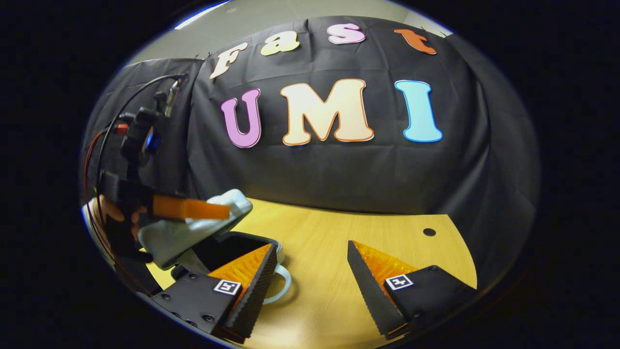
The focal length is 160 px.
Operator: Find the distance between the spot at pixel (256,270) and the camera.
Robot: 9.2 cm
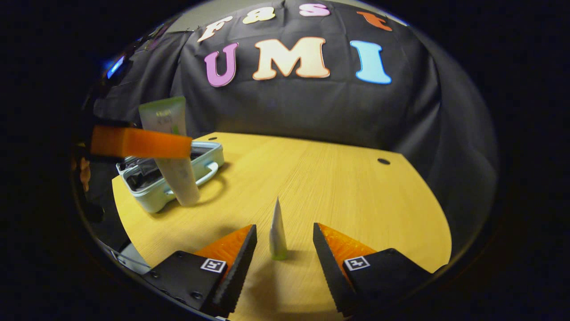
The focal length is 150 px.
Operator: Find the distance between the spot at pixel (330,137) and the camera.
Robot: 67.8 cm
